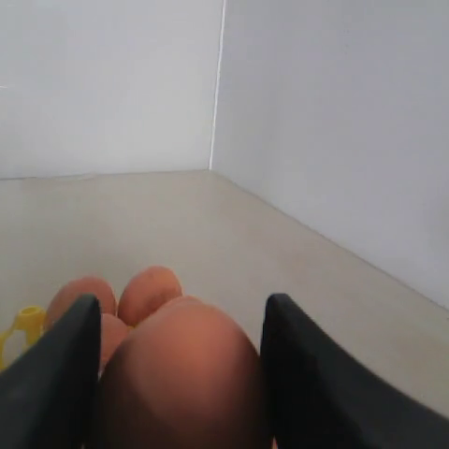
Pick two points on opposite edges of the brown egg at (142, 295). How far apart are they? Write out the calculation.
True span ≈ 4.6 cm
Edges: (118, 312), (175, 274)
Span in pixels = √((175 - 118)² + (312 - 274)²) = 69 px
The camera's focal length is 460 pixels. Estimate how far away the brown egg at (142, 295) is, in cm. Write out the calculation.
Depth = focal length × true span / span in pixels = 460 × 4.6 / 69 = 30.7 cm
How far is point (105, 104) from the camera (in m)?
0.730
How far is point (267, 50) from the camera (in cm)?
64.9
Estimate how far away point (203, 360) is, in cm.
9.7
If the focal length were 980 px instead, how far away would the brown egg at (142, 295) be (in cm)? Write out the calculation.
Depth = focal length × true span / span in pixels = 980 × 4.6 / 69 = 65.3 cm
